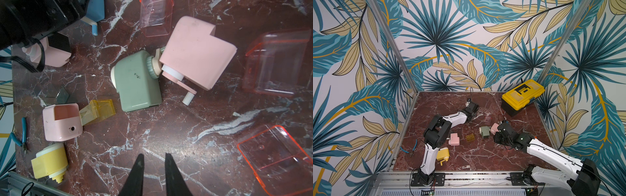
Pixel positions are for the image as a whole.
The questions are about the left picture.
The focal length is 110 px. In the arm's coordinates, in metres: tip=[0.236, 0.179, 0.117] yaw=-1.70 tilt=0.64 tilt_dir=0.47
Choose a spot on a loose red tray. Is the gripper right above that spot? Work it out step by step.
Loose red tray: pixel (274, 63)
Spot straight below the gripper: (177, 130)
Error right in the image ≈ 0.104 m
Error up in the image ≈ 0.082 m
Image right, in the arm's axes = (cos(yaw), sin(yaw)) = (cos(-1.70), sin(-1.70)) = (-0.129, -0.992)
Image up, in the arm's axes = (-sin(yaw), cos(yaw)) = (0.992, -0.129)
Move = error right * image right + error up * image up = 0.104 * (-0.129, -0.992) + 0.082 * (0.992, -0.129) = (0.068, -0.114) m
New position = tip + move = (0.236, 0.179) + (0.068, -0.114) = (0.304, 0.065) m
Distance to move = sqrt(0.068^2 + (-0.114)^2) = 0.133 m
Lined up (within 0.02 m)? 0.133 >= 0.02, so no
